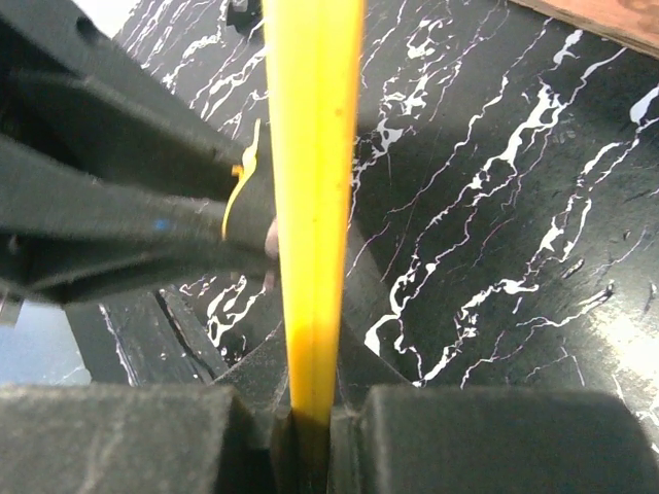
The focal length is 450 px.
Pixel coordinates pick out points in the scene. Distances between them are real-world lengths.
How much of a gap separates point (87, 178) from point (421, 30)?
36.8cm

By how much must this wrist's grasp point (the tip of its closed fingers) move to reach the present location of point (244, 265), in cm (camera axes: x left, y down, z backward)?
(1.3, -1.4, 2.4)

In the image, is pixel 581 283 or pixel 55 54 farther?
pixel 581 283

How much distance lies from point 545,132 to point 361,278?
0.543ft

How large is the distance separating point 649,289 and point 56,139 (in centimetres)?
29.1

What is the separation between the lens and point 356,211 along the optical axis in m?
0.370

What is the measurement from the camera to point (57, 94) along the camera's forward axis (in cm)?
10.9

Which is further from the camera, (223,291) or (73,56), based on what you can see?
(223,291)

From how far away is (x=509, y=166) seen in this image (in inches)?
12.41

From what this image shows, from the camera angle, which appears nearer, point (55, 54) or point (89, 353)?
point (55, 54)

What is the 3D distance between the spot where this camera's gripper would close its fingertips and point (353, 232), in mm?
220

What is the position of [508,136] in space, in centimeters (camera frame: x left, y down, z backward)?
(-12.8, -7.9, -32.3)

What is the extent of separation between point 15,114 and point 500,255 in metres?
0.272

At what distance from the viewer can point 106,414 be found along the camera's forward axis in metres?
0.033

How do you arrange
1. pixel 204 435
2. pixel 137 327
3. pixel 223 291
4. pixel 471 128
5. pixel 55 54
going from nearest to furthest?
pixel 204 435
pixel 55 54
pixel 471 128
pixel 223 291
pixel 137 327

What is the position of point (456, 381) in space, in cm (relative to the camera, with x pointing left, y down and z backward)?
(-8.2, 8.6, -28.7)

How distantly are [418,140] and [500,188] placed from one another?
82 millimetres

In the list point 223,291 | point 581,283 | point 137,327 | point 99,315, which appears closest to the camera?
point 581,283

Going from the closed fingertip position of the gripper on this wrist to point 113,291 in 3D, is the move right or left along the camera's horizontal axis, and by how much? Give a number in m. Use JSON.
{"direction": "left", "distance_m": 0.060}

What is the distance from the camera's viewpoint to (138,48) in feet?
2.219

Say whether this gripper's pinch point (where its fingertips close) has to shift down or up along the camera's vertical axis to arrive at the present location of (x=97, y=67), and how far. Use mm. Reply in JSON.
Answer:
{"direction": "up", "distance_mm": 65}

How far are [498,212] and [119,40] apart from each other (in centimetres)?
69.5

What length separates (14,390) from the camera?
34mm

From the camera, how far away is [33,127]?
0.123 metres

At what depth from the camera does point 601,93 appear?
0.980 ft

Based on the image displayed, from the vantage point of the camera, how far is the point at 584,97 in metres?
0.303

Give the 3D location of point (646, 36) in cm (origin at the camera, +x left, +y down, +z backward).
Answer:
(-20.0, -13.3, -28.5)
